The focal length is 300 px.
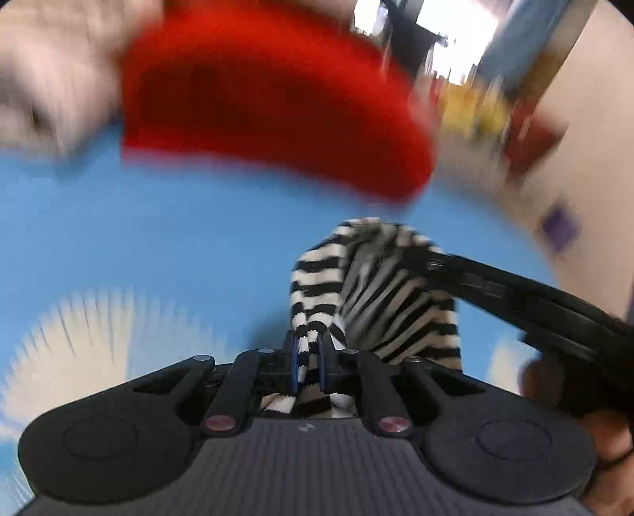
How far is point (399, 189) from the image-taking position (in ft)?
1.80

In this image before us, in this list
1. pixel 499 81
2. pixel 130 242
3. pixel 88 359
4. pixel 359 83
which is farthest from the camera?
pixel 499 81

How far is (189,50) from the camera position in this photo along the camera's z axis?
29.9cm

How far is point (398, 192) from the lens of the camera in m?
0.56

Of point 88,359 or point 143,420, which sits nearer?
point 143,420

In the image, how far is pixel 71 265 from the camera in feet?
0.83

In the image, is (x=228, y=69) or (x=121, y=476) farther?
(x=228, y=69)

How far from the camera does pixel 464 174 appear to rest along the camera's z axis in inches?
46.25

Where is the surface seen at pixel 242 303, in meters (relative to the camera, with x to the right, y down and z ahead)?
(-0.075, 0.040, 0.321)

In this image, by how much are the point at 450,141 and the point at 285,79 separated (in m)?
0.99

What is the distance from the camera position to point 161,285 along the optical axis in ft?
0.96

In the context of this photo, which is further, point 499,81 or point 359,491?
point 499,81

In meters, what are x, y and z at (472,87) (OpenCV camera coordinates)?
(0.751, -0.833, 1.030)

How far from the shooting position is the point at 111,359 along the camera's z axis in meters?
0.22

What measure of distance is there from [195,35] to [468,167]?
4.041 ft

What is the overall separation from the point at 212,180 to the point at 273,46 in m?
0.23

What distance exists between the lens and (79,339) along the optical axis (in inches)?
8.38

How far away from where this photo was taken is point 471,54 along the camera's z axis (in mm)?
1421

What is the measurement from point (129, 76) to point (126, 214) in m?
0.22

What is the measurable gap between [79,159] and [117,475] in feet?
1.62

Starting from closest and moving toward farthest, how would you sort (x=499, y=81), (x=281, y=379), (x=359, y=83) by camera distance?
1. (x=281, y=379)
2. (x=359, y=83)
3. (x=499, y=81)

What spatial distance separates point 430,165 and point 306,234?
0.28m

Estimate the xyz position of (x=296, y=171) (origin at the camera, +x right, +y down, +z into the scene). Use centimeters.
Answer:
(-2.5, -17.0, 50.3)
